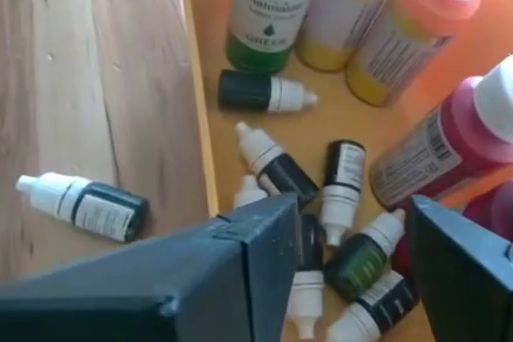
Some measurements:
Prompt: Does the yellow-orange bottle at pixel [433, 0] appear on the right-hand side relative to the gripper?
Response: Yes

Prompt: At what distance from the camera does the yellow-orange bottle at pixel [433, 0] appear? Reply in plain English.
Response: The camera is separated from the yellow-orange bottle at pixel [433, 0] by 16.4 cm.

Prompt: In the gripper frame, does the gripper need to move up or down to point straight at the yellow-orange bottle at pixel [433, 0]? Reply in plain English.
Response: For pointing at the yellow-orange bottle at pixel [433, 0], the required vertical shift in the gripper frame is up.

